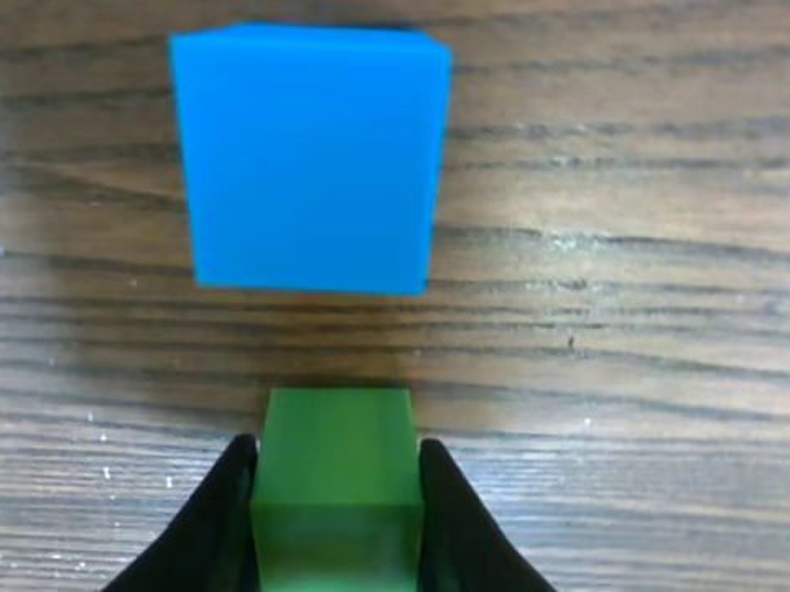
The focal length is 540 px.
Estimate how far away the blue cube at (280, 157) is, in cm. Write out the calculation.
Physical size ≈ 2.6 cm
Edge pixels: (182, 153), (438, 164)
Size in the image = √((438 − 182)² + (164 − 153)²) = 256 px
Distance = focal length × physical size ÷ size in the image = 540 × 2.6 ÷ 256 = 5.5 cm
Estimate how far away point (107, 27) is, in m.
0.073
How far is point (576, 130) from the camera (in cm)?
7.8
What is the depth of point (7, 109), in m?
0.079
